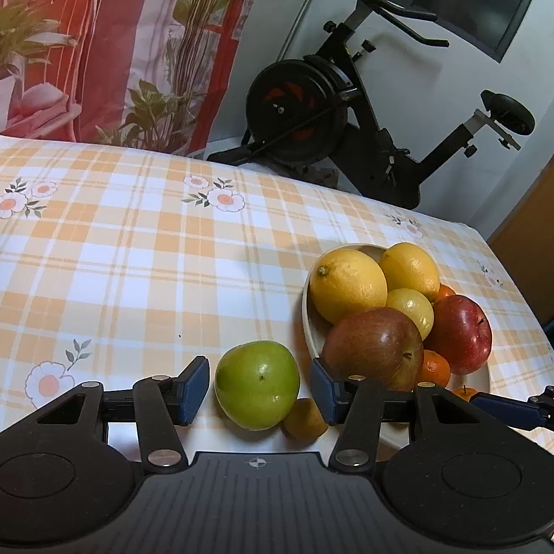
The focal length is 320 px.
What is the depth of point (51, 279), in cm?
18.6
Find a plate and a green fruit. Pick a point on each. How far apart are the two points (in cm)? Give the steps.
Plate: pixel (310, 322), depth ≈ 20.8 cm
Green fruit: pixel (256, 376), depth ≈ 14.8 cm
Difference in the image plane ≈ 4.1 cm
Depth difference = 20.8 - 14.8 = 6.0 cm
Total distance = sqrt(difference in the image plane^2 + depth difference^2) = sqrt(4.1^2 + 6.0^2) = 7.3 cm
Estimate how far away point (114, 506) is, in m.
0.04
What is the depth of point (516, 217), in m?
0.61
